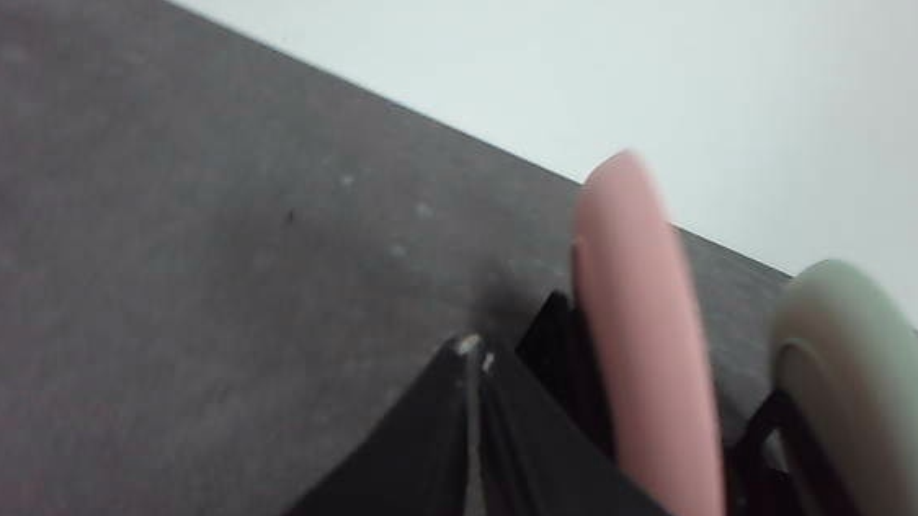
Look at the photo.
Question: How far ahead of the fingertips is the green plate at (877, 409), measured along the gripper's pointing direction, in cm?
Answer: 16.5 cm in the pointing direction.

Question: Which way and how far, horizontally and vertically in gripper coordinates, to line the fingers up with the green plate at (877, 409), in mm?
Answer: It's 175 mm to the right and 136 mm down.

